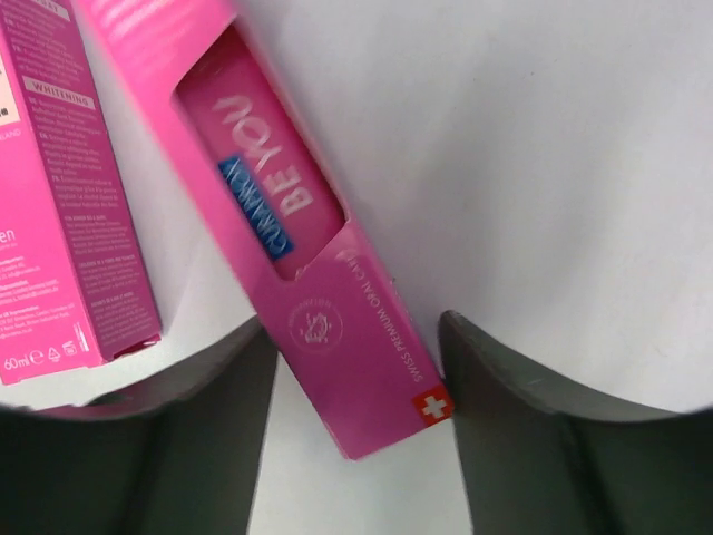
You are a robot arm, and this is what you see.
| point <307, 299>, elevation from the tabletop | 3.7 cm. |
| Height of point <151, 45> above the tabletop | 3.5 cm. |
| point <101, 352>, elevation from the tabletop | 3.3 cm. |
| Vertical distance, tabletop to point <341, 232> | 3.7 cm. |
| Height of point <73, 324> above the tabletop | 3.4 cm. |
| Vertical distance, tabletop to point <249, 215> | 3.4 cm. |
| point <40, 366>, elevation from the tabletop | 3.3 cm. |
